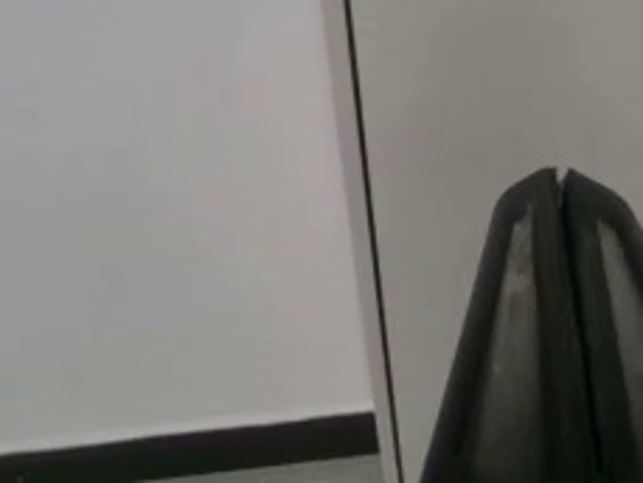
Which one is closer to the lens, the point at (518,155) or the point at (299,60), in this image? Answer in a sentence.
Weighing the point at (518,155) against the point at (299,60) for camera distance, the nearer is the point at (518,155).
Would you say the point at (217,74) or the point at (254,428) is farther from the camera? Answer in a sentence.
Of the point at (217,74) and the point at (254,428), the more remote from the camera is the point at (254,428).
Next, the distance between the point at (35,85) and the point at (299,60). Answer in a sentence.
Going straight from the point at (35,85) to the point at (299,60) covers 21.0 cm.
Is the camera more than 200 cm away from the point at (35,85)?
No.
